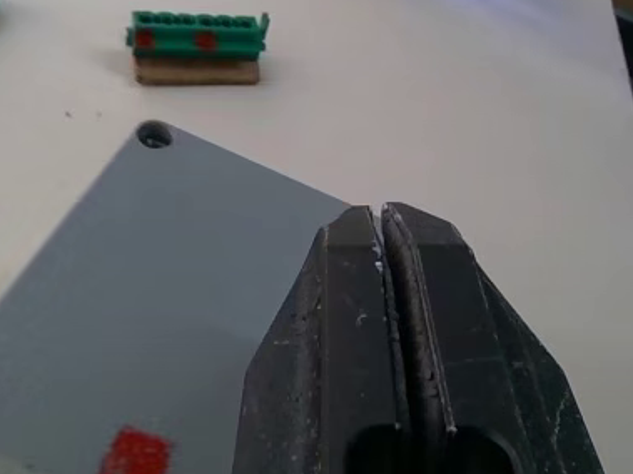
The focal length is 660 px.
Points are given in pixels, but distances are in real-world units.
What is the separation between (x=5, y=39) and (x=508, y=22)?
226mm

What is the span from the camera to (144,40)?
0.22 metres

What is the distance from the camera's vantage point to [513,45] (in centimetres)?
30.3

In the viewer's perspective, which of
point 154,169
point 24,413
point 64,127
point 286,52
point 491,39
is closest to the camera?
point 24,413

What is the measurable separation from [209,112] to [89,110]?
0.130 ft

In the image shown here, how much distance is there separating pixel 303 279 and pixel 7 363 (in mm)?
57

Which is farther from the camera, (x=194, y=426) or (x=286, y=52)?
(x=286, y=52)

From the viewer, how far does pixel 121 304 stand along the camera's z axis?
0.12 m

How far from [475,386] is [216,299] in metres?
0.07

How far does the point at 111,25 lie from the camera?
236mm

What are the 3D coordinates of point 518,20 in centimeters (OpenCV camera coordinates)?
(10.1, -10.8, 31.8)

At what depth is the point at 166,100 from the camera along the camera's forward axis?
0.731ft

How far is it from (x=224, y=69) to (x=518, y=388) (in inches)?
7.59

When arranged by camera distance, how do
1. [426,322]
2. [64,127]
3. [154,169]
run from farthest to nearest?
[64,127], [154,169], [426,322]

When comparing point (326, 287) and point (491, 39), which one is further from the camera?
point (491, 39)

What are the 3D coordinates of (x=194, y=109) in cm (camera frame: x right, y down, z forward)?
(-4.2, -4.4, 22.5)

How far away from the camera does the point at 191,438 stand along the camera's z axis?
0.11 metres

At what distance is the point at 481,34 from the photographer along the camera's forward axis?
30.1 centimetres

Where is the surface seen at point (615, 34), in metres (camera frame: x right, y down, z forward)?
(0.159, -0.107, 0.337)

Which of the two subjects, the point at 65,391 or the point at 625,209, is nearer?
the point at 65,391

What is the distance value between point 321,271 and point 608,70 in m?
0.29

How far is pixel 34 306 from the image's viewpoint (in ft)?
0.37

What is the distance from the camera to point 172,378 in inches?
4.43
